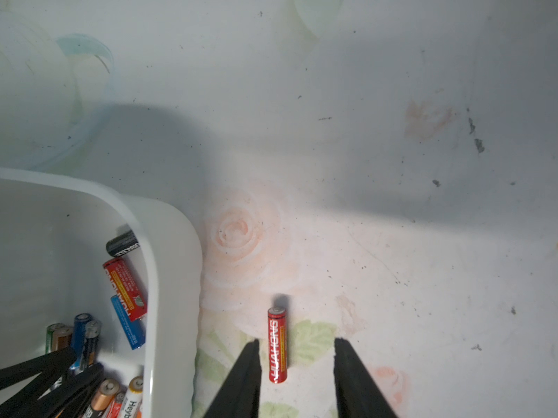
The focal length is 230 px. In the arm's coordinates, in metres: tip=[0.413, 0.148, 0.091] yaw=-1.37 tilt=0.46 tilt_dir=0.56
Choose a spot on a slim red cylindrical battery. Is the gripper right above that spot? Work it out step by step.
Slim red cylindrical battery: at (277, 312)
Going straight down, the gripper lands at: (308, 283)
Gap right in the picture ~ -0.021 m
Gap up in the picture ~ -0.018 m
Picture right, in the arm's axes = (cos(yaw), sin(yaw)) = (cos(-1.37), sin(-1.37)) = (0.199, -0.980)
Picture up, in the arm's axes = (-sin(yaw), cos(yaw)) = (0.980, 0.199)
Move = gap right * picture right + gap up * picture up = -0.021 * (0.199, -0.980) + (-0.018) * (0.980, 0.199) = (-0.022, 0.017) m
Goal = tip + move = (0.413, 0.148) + (-0.022, 0.017) = (0.391, 0.165) m
Distance to move = sqrt((-0.022)**2 + 0.017**2) = 0.028 m
Lined up (within 0.02 m)? 0.028 >= 0.02, so no
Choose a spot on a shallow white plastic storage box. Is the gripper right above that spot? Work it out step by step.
Shallow white plastic storage box: at (35, 224)
Going straight down, the gripper lands at: (308, 283)
Gap right in the picture ~ -0.248 m
Gap up in the picture ~ 0.037 m
Picture right, in the arm's axes = (cos(yaw), sin(yaw)) = (cos(-1.37), sin(-1.37)) = (0.199, -0.980)
Picture up, in the arm's axes = (-sin(yaw), cos(yaw)) = (0.980, 0.199)
Move = gap right * picture right + gap up * picture up = -0.248 * (0.199, -0.980) + 0.037 * (0.980, 0.199) = (-0.013, 0.250) m
Goal = tip + move = (0.413, 0.148) + (-0.013, 0.250) = (0.400, 0.398) m
Distance to move = sqrt((-0.013)**2 + 0.250**2) = 0.250 m
Lined up (within 0.02 m)? 0.250 >= 0.02, so no
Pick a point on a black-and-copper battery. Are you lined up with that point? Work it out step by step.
Black-and-copper battery: at (110, 386)
Going straight down, the gripper lands at: (308, 283)
Gap right in the picture ~ -0.166 m
Gap up in the picture ~ -0.091 m
Picture right, in the arm's axes = (cos(yaw), sin(yaw)) = (cos(-1.37), sin(-1.37)) = (0.199, -0.980)
Picture up, in the arm's axes = (-sin(yaw), cos(yaw)) = (0.980, 0.199)
Move = gap right * picture right + gap up * picture up = -0.166 * (0.199, -0.980) + (-0.091) * (0.980, 0.199) = (-0.122, 0.145) m
Goal = tip + move = (0.413, 0.148) + (-0.122, 0.145) = (0.291, 0.293) m
Distance to move = sqrt((-0.122)**2 + 0.145**2) = 0.189 m
Lined up (within 0.02 m)? 0.189 >= 0.02, so no
